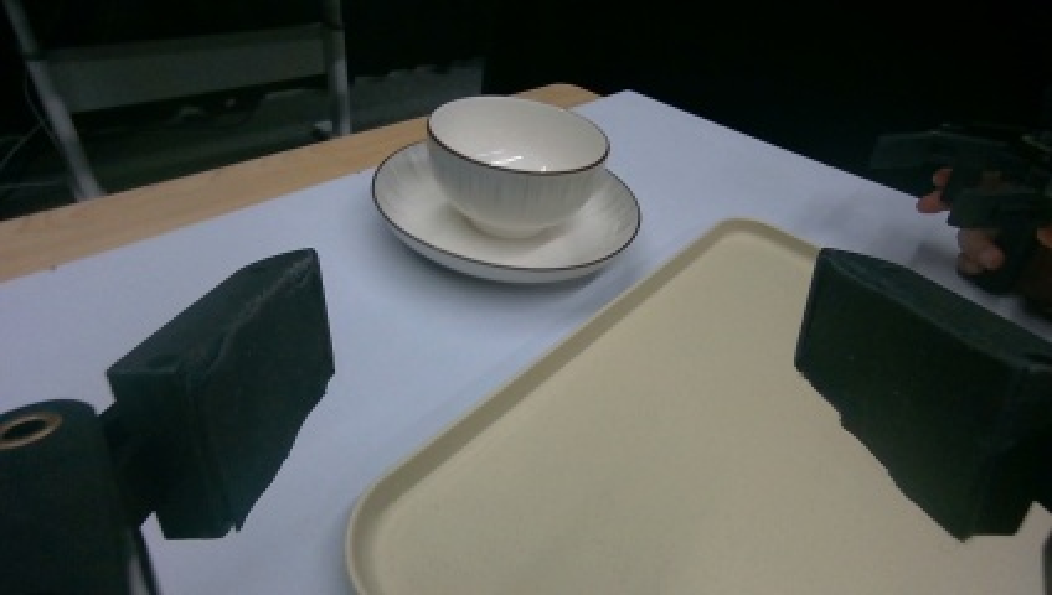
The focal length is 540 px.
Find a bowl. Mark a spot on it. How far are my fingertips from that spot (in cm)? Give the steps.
Where the fingertips would meet: pixel (574, 307), depth: about 11.2 cm
Bowl: pixel (517, 152), depth: about 38.7 cm
Forward = object depth - fingertip depth = 38.7 - 11.2 = 27.5 cm
Right of the fingertips: about -1.6 cm
Down from the fingertips: about -10.7 cm
Distance = sqrt(forward^2 + right^2 + down^2) = sqrt(27.5^2 + (-1.6)^2 + (-10.7)^2) = 29.6 cm
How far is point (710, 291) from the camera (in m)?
0.357
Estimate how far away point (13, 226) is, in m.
0.349
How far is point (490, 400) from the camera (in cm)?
24.5
